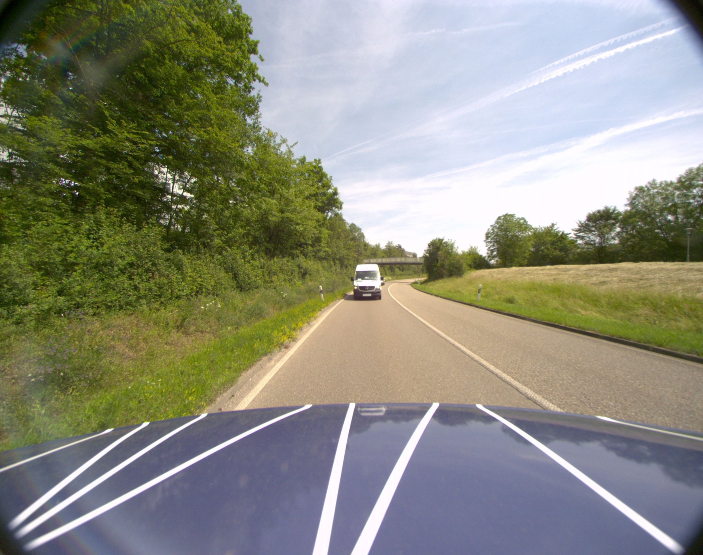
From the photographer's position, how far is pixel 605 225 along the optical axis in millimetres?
37867

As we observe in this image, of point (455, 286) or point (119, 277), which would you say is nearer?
point (119, 277)

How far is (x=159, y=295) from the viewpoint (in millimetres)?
6733

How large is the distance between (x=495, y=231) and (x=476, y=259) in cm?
839

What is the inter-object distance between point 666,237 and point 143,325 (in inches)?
1883

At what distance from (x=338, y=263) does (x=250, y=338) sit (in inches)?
1323

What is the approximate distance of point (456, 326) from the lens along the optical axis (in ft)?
27.3

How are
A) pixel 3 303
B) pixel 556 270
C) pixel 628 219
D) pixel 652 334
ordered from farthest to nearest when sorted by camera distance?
pixel 628 219, pixel 556 270, pixel 652 334, pixel 3 303

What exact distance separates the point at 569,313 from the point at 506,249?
38522 millimetres

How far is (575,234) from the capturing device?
4307 cm

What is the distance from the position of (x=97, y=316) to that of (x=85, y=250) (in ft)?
4.45

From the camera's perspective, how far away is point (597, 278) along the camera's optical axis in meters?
13.8

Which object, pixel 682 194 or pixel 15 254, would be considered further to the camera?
pixel 682 194

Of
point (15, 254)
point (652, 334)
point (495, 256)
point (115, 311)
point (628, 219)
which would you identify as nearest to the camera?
point (15, 254)

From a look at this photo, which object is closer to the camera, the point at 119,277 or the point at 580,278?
the point at 119,277

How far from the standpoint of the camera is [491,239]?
4560 centimetres

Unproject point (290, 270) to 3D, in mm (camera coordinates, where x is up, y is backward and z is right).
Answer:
(724, -18190, -4625)

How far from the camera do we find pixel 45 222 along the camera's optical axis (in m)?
4.96

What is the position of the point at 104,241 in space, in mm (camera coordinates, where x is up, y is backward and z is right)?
(913, -5832, -5878)

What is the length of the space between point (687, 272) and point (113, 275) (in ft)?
69.3

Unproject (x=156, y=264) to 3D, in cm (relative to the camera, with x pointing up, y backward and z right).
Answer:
(45, -701, -557)

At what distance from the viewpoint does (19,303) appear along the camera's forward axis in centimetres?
390

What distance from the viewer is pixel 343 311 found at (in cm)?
1243
